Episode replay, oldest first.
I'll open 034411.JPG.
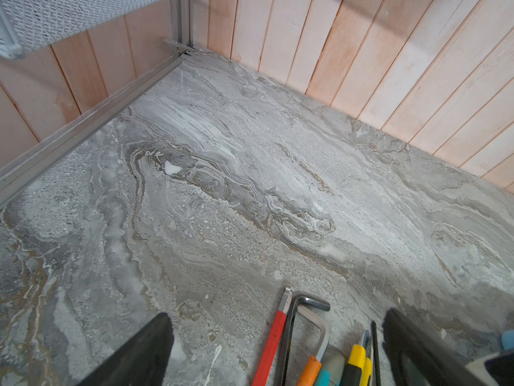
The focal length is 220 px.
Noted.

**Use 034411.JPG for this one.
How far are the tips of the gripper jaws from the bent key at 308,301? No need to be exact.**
15 centimetres.

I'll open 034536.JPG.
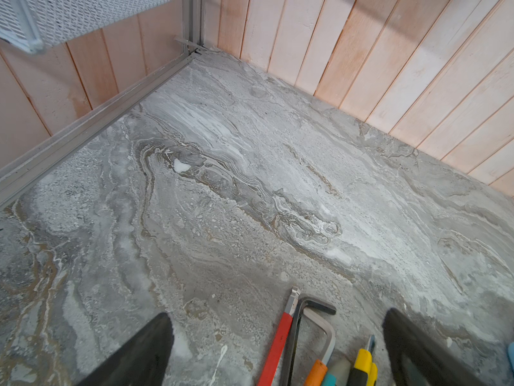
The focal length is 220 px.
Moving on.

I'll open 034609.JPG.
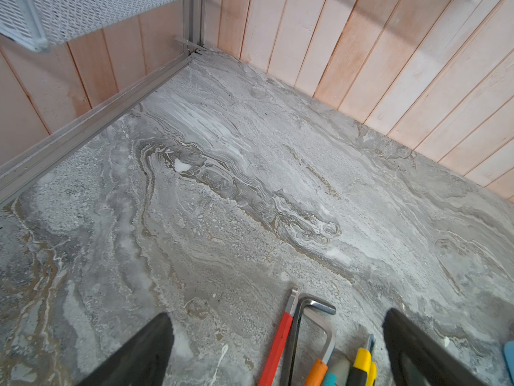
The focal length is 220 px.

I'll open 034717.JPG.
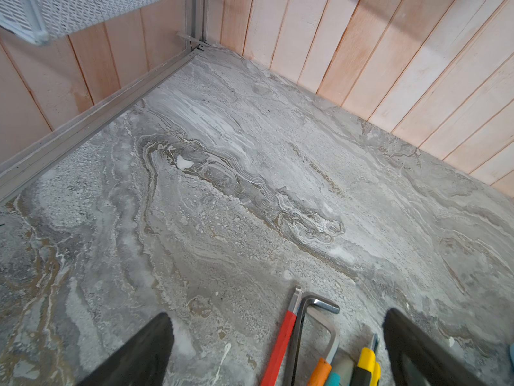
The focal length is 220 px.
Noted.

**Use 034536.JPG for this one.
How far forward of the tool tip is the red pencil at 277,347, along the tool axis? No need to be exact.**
6 centimetres.

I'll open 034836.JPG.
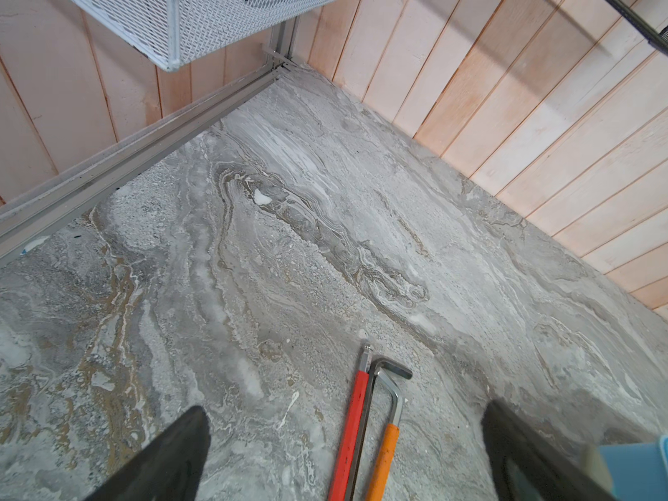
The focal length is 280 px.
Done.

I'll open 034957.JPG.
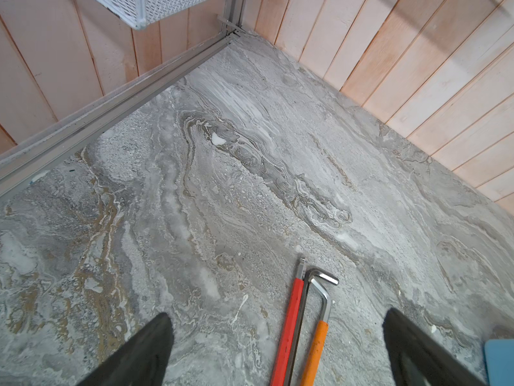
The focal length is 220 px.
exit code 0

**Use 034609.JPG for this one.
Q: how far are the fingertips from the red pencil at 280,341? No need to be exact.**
13 centimetres.

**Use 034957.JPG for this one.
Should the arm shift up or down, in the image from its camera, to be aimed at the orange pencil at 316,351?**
Down.

